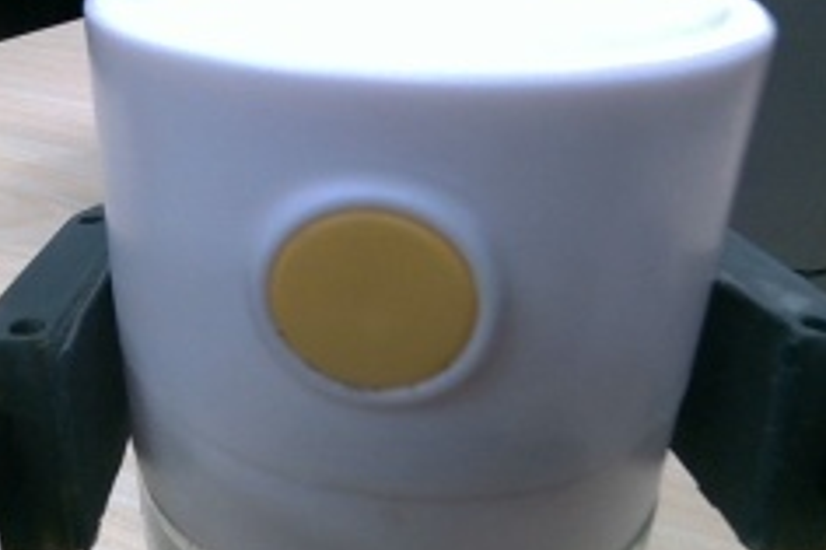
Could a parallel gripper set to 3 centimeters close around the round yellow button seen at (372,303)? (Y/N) Y
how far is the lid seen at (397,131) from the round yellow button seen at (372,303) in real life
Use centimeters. 1.3 centimeters
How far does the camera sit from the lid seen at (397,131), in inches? 2.0 inches
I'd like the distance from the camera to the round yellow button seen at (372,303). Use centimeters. 5.6 centimeters
